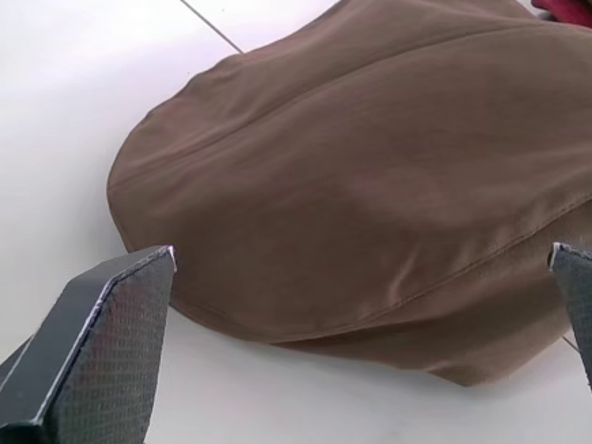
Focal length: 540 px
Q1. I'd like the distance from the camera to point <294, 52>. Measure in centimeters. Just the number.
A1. 26.7

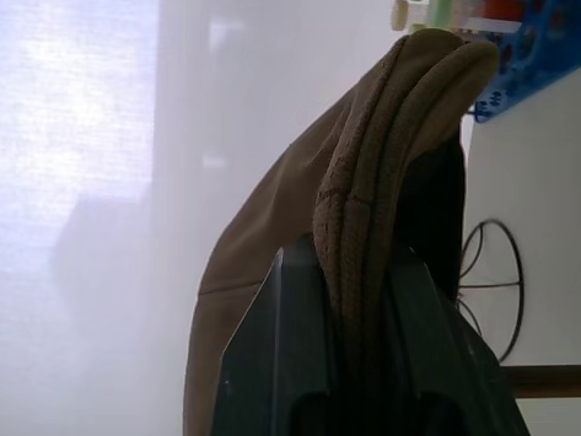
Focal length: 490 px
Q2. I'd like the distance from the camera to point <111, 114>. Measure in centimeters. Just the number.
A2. 72.7

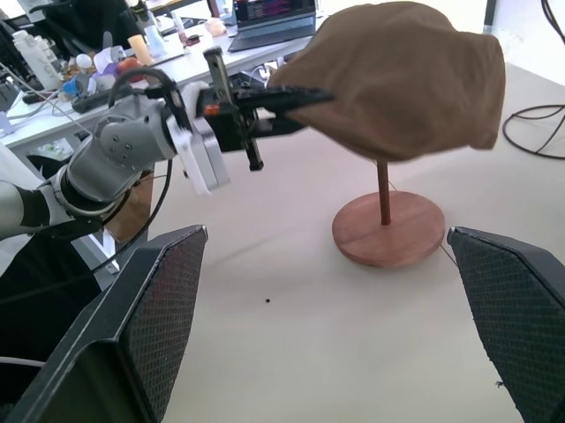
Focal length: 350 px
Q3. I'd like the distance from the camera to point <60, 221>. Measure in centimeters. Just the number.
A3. 40.0

